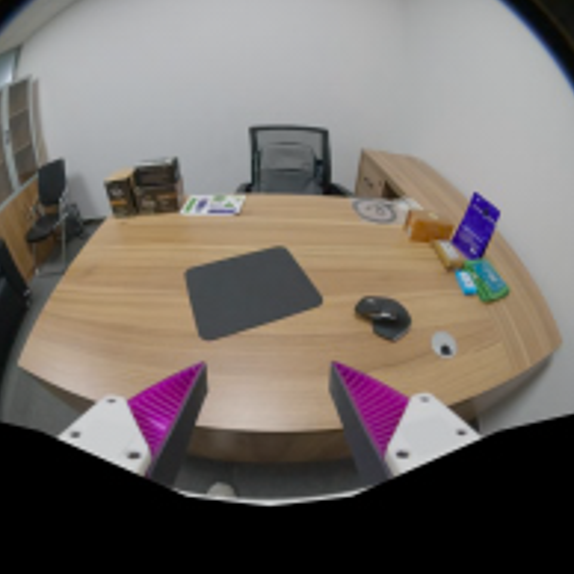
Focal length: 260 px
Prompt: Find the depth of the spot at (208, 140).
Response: 1.656 m.

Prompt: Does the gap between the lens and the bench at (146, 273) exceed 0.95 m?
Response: No.

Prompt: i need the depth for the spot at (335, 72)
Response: 1.311 m.

